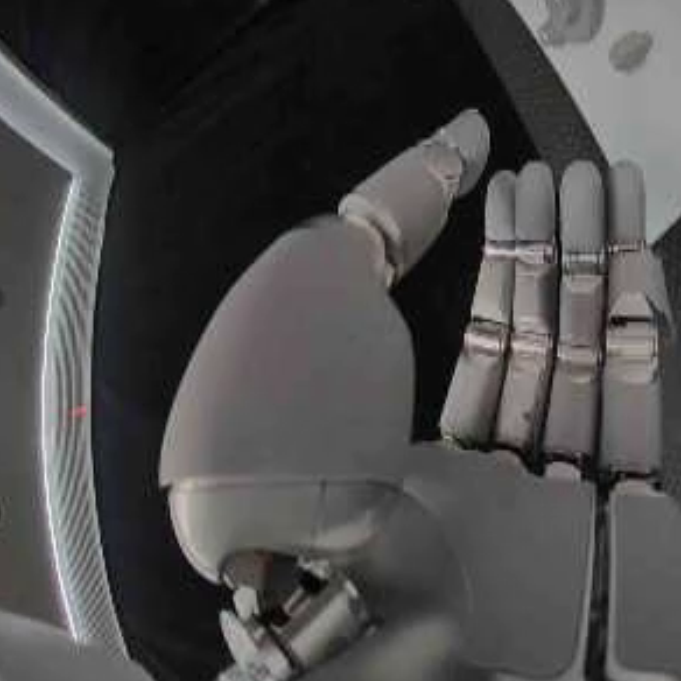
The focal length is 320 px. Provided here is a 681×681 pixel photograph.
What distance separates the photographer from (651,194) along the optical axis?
0.426 ft

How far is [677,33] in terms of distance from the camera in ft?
0.188

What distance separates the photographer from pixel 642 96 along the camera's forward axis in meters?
0.103

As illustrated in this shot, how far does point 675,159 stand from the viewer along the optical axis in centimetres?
9.6

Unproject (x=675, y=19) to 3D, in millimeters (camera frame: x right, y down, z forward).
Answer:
(152, -118, 55)

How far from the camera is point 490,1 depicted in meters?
0.258

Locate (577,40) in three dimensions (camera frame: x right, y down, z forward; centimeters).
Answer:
(15.9, -16.7, 13.3)

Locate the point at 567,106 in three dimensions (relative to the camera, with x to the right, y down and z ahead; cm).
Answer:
(20.3, -17.0, 20.1)

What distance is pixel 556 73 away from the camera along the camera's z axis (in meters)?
0.197

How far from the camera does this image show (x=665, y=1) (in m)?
0.054

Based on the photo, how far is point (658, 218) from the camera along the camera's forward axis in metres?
0.130

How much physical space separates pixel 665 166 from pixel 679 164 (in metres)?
0.014

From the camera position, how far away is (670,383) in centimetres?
17.0
